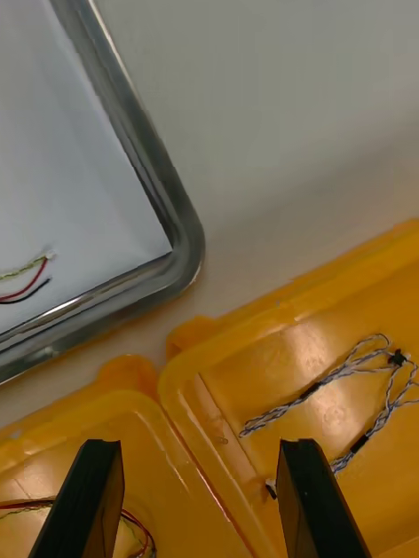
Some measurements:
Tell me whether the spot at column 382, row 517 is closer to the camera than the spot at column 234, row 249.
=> no
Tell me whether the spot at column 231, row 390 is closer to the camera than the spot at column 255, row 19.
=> no
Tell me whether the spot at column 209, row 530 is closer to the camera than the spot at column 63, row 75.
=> no
